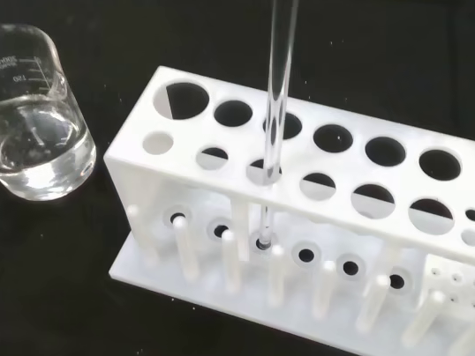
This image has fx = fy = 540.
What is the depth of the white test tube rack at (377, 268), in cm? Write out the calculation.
Actual size ~ 13.1 cm
Edges: (301, 335), (354, 114)
Apparent size = sqrt((354 - 301)**2 + (335 - 114)**2) = 227 px
Depth = focal length * actual size / apparent size = 540 * 13.1 / 227 = 31.2 cm
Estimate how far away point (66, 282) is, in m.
0.33
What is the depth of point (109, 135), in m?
0.40
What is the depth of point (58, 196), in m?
0.36
